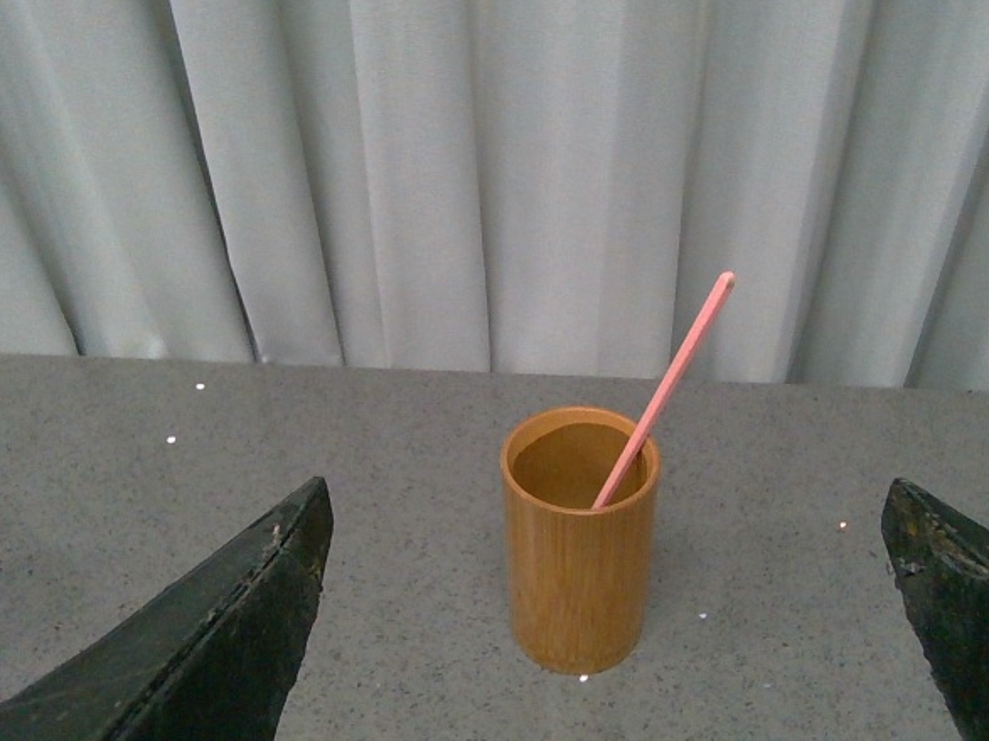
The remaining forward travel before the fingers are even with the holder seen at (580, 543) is 155 mm.
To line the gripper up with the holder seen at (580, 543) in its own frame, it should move 11 mm right and 174 mm down.
